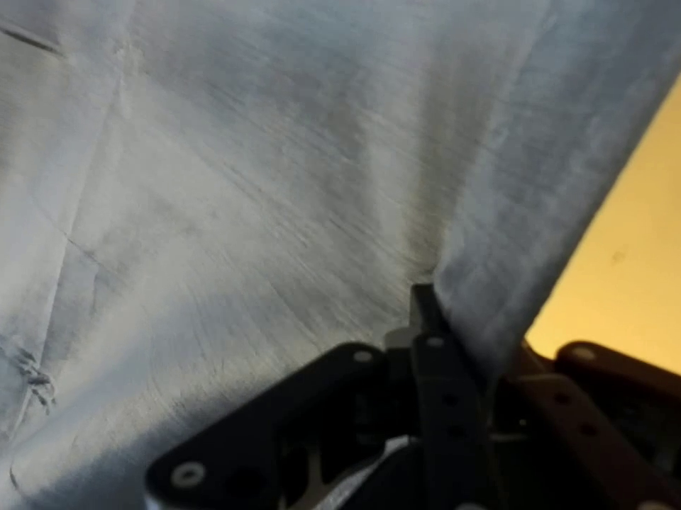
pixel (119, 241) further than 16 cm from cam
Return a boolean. true
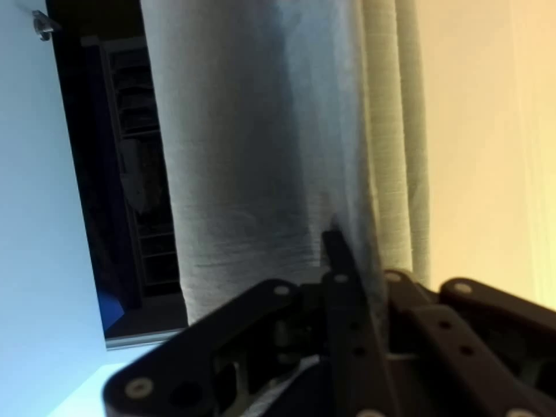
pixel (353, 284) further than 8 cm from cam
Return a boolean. true
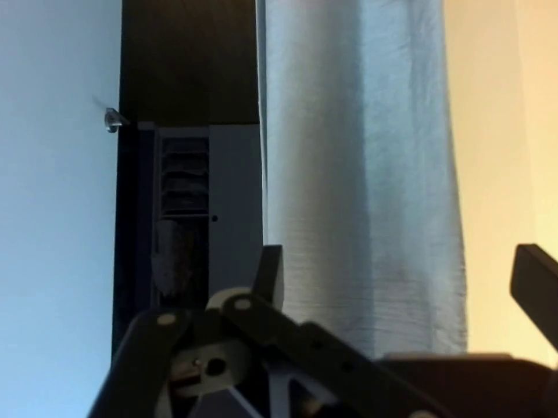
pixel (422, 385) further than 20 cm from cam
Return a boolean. false
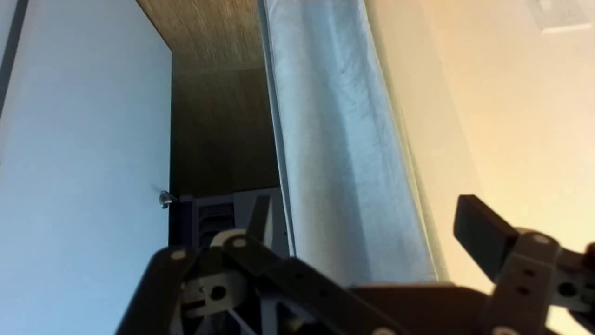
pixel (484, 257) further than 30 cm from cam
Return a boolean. false
